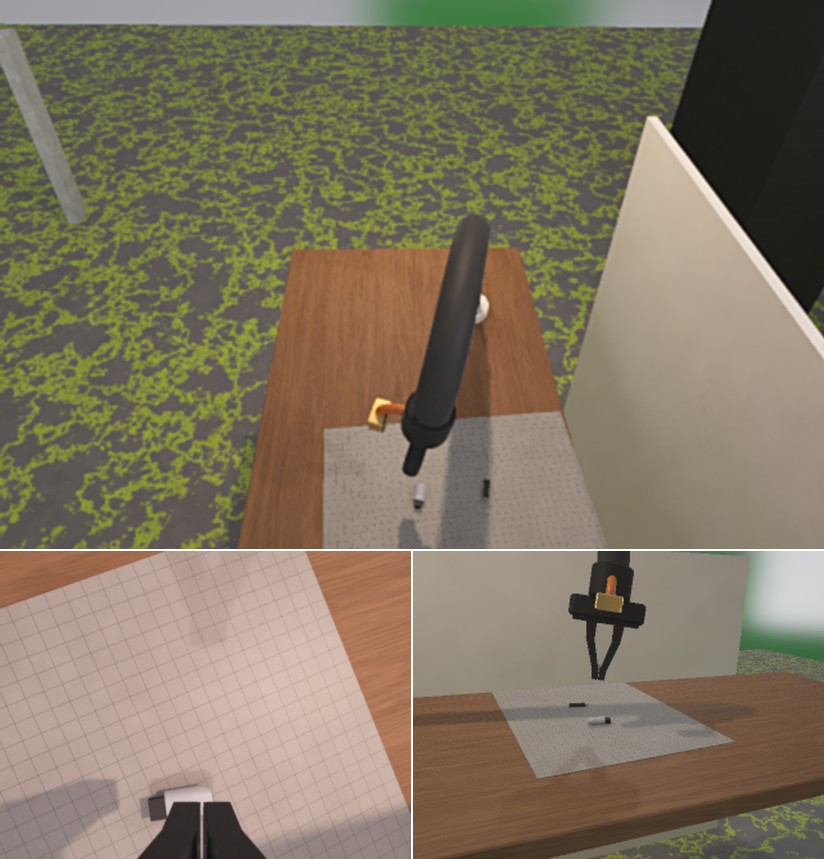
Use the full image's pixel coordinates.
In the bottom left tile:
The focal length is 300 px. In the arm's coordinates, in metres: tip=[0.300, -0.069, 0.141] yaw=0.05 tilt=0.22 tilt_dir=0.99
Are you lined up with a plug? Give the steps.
Plug: pixel (177, 794)
Going straight down, the gripper lands at: (185, 775)
Gap right in the picture ~ -0.005 m
Gap up in the picture ~ -0.010 m
Picture right, in the arm's axes = (cos(yaw), sin(yaw)) = (cos(0.05), sin(0.05)) = (0.999, 0.050)
Picture up, in the arm's axes = (-sin(yaw), cos(yaw)) = (-0.050, 0.999)
Move = gap right * picture right + gap up * picture up = -0.005 * (0.999, 0.050) + (-0.010) * (-0.050, 0.999) = (-0.004, -0.010) m
New position = tip + move = (0.300, -0.069) + (-0.004, -0.010) = (0.296, -0.079) m
Length of the move = sqrt((-0.004)**2 + (-0.010)**2) = 0.011 m
Lined up (within 0.02 m)? 0.011 < 0.02, so yes
